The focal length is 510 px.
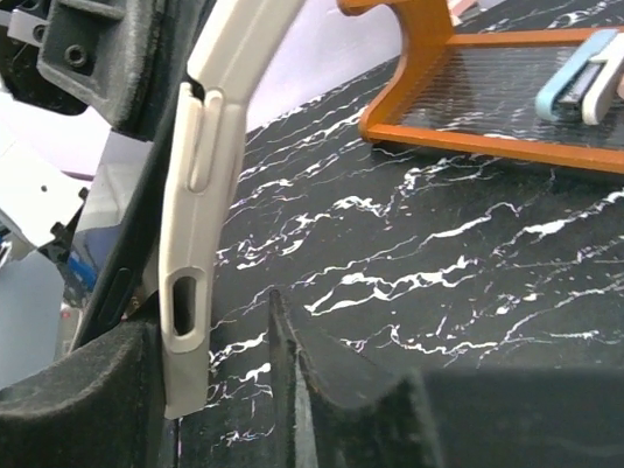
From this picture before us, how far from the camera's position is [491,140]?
49.2cm

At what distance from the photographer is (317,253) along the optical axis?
1.678ft

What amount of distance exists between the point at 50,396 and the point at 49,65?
11.7 centimetres

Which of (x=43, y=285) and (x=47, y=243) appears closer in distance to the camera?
(x=47, y=243)

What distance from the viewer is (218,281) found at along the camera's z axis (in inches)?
21.34

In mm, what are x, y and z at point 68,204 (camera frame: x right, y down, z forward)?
(-232, -28, 457)

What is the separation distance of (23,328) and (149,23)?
668 mm

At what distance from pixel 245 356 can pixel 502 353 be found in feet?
0.699

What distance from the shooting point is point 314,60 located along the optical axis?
72.4 cm

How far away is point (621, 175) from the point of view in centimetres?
43.4

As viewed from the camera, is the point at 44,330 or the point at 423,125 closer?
the point at 423,125

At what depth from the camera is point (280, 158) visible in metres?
0.662

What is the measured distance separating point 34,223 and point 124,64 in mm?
402

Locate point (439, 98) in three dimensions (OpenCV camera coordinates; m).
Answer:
(0.140, -0.151, 0.589)

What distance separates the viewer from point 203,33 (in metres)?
0.075

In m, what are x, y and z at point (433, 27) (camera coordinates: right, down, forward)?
(0.138, -0.239, 0.608)

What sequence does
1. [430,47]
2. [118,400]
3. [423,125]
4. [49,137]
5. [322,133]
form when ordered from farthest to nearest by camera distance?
[49,137]
[322,133]
[430,47]
[423,125]
[118,400]

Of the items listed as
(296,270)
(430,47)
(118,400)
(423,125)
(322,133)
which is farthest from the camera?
(322,133)

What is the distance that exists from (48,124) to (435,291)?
595 mm

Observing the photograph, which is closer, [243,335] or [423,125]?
[243,335]

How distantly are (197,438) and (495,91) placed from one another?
45.5 centimetres

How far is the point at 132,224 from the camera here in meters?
0.097

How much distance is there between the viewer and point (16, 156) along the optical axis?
1.419ft
